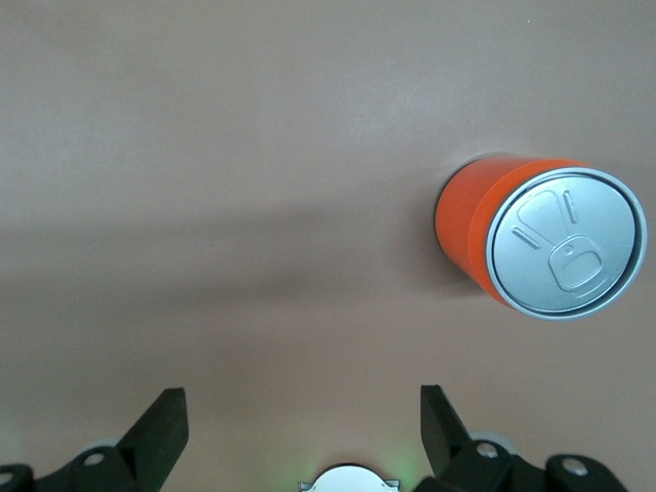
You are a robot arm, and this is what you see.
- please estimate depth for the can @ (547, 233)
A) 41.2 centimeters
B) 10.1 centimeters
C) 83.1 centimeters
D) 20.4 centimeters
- A)
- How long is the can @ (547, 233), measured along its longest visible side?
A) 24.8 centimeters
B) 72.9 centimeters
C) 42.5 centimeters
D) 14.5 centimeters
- A)
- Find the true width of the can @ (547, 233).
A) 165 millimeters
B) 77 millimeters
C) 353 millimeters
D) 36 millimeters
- A)
